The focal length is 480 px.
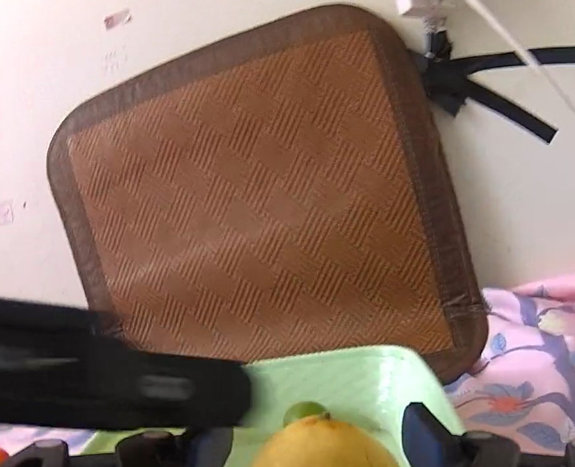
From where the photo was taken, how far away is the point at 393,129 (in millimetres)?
411

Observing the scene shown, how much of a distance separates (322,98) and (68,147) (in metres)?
0.27

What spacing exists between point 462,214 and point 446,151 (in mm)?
60

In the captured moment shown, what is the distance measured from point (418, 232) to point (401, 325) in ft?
0.28

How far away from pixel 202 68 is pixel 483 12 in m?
0.26

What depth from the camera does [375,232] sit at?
41.9cm

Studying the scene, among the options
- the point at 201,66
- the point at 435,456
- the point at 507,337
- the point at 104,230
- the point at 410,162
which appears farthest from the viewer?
the point at 104,230

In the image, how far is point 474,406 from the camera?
0.29 meters

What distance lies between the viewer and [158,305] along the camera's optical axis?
47.5 cm

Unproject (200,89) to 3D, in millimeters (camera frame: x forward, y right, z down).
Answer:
(444, -83, -137)

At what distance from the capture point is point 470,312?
40.5 centimetres

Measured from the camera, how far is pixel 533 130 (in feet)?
1.34

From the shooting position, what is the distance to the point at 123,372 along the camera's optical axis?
0.278 feet

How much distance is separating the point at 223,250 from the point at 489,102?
11.17 inches

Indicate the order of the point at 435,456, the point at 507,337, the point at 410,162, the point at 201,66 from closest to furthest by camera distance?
the point at 435,456 < the point at 507,337 < the point at 410,162 < the point at 201,66

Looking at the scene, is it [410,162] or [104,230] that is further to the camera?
[104,230]

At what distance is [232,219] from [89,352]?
37.4 centimetres

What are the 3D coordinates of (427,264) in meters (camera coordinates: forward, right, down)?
(0.413, 0.122, 0.026)

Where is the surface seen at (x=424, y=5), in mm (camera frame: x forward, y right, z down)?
(380, 115, -202)

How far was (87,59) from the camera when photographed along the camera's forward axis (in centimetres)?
48.1

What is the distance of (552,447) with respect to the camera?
21.3 cm

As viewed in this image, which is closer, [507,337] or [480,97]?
[507,337]

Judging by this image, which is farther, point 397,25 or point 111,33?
point 111,33
